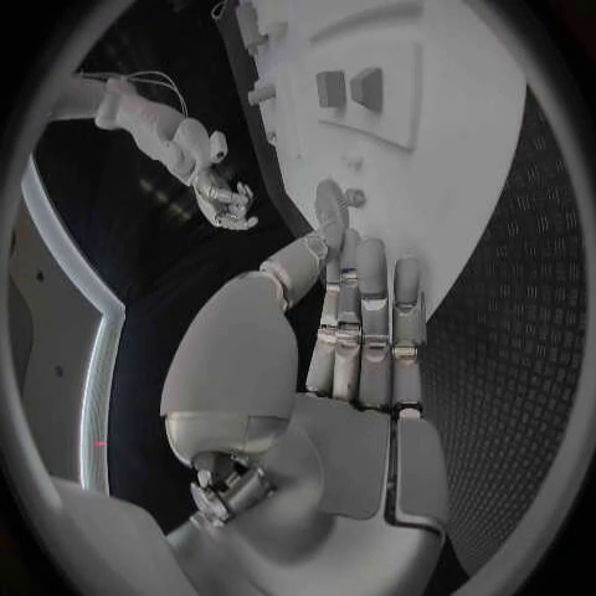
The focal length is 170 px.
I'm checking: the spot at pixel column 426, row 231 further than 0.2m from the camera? No
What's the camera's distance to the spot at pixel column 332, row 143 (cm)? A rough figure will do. The spot at pixel column 332, row 143 sits about 14cm away.
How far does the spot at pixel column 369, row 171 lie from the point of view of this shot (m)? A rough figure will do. Somewhere near 0.11m.
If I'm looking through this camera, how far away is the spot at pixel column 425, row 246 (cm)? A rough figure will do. 10cm from the camera.
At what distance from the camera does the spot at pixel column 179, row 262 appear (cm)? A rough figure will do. It's about 136cm away.
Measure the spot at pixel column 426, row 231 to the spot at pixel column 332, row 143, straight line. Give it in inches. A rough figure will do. About 4in apart.
